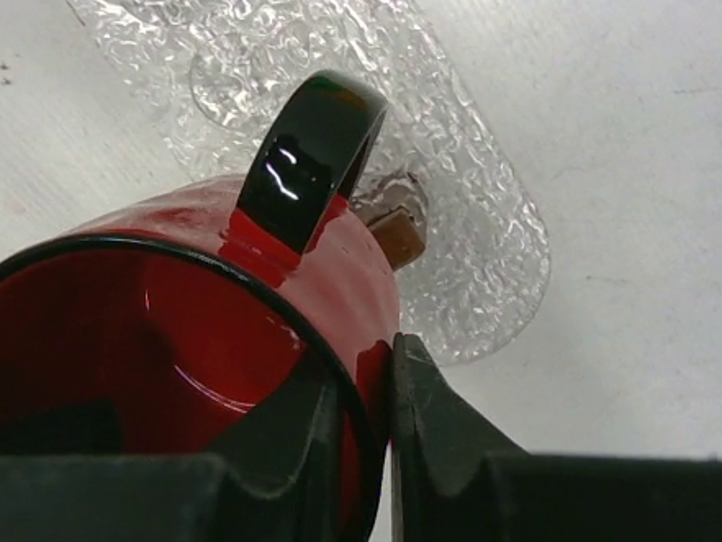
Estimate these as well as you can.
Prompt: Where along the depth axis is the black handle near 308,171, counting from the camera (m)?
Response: 0.108 m

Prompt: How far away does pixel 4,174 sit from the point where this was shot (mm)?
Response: 342 mm

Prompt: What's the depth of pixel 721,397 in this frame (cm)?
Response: 34.8 cm

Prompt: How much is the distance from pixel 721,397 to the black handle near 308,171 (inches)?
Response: 12.9 in

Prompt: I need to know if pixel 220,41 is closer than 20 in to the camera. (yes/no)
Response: Yes

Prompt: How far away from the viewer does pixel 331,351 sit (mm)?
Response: 109 mm

